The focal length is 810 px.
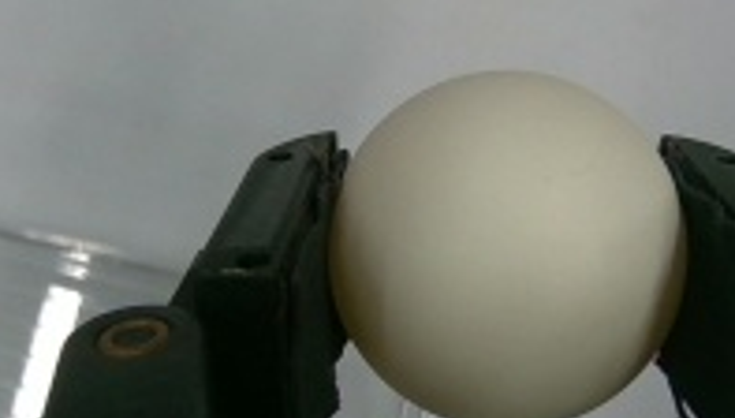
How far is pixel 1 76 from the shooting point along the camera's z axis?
285mm

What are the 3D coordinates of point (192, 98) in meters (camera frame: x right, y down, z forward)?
(-0.060, -0.038, 0.283)

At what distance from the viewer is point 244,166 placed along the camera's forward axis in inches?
11.05

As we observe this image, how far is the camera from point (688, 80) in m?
0.278

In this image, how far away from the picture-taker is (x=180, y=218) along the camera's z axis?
280 millimetres

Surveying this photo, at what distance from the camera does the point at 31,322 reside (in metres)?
0.279

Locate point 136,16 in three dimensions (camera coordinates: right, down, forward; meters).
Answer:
(-0.080, -0.067, 0.285)

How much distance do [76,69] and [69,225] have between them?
0.177 feet

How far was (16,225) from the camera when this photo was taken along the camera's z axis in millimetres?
282

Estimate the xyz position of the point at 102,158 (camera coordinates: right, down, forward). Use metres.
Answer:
(-0.090, -0.017, 0.282)

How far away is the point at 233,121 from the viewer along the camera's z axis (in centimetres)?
28.2

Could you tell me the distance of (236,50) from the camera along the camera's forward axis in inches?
11.16

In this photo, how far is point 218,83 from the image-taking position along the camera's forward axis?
28.3 cm

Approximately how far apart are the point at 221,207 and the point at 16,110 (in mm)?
78
